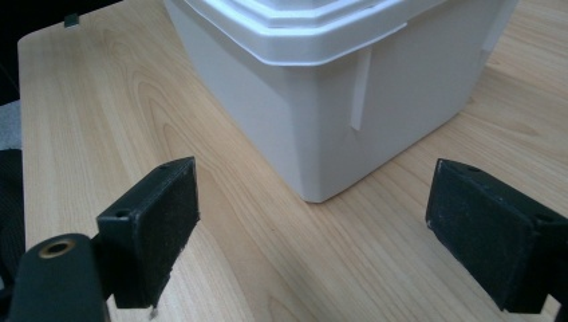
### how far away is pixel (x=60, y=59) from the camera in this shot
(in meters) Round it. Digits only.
0.39

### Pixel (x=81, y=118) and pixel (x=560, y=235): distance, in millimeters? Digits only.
361

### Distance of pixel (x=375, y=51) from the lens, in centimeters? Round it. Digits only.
12

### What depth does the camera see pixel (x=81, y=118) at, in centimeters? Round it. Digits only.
30

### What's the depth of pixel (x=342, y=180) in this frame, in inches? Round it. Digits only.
7

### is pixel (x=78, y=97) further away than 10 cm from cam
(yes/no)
Yes

